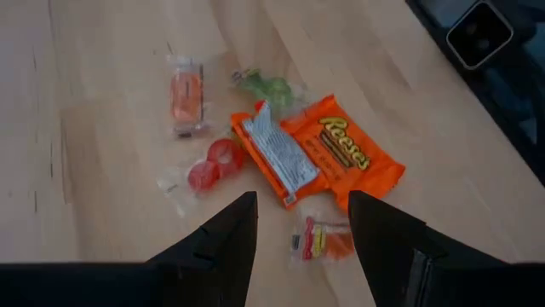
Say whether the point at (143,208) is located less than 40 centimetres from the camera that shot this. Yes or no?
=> Yes
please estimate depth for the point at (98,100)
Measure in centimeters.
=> 20.5 centimetres
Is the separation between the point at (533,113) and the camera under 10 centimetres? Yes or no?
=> No
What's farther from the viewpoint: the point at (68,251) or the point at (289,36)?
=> The point at (289,36)
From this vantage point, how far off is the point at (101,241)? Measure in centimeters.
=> 16.8 centimetres
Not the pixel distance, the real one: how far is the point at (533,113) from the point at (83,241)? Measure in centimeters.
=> 35.2 centimetres
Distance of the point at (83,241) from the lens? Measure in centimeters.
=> 16.7 centimetres
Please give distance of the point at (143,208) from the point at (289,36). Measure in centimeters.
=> 19.1 centimetres
